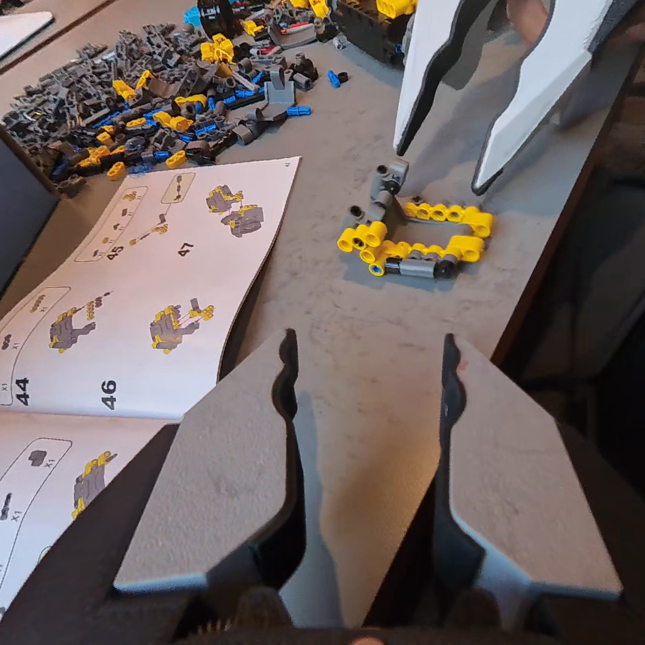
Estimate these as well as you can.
farther object (the counter at (359, 334) | the spot at pixel (188, 193)): spot at pixel (188, 193)
the open manual at (132, 285) distance from viewpoint (cm): 23.3
distance the spot at pixel (166, 491) to the spot at pixel (152, 325) (cm): 13.8
